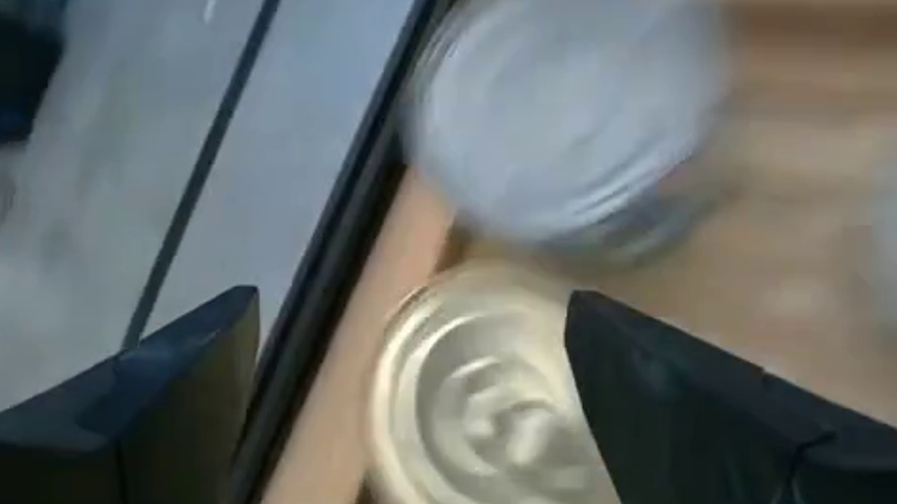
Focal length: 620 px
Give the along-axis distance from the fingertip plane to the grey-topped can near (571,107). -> 6.4 cm
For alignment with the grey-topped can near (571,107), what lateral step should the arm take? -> right: 4.5 cm
